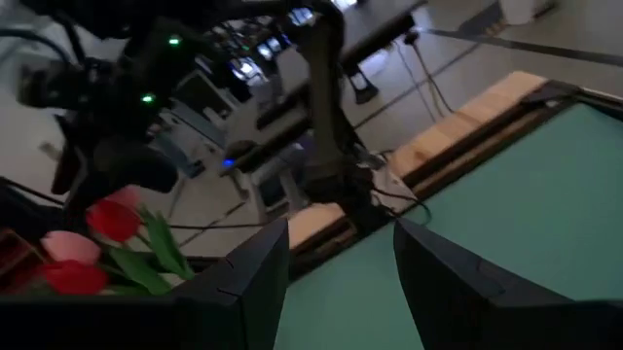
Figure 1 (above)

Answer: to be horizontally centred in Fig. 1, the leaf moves right.
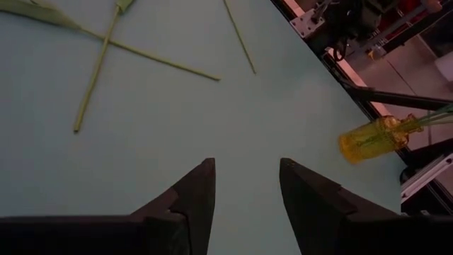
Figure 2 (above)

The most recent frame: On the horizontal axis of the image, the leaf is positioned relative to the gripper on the left.
